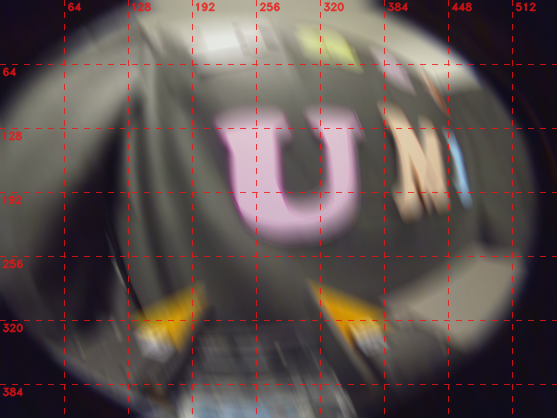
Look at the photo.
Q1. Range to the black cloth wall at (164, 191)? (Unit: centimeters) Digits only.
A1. 33.2

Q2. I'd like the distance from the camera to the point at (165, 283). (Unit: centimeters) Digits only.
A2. 33.0

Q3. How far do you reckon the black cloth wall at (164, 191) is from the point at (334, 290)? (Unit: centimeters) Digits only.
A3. 45.1

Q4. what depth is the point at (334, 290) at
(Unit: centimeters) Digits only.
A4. 39.7

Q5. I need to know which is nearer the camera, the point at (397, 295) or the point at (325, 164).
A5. point at (325, 164)

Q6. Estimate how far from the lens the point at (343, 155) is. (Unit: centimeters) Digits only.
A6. 36.6

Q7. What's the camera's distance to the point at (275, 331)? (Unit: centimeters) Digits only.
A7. 38.9

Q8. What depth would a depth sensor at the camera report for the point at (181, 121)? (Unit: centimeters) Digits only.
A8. 33.7

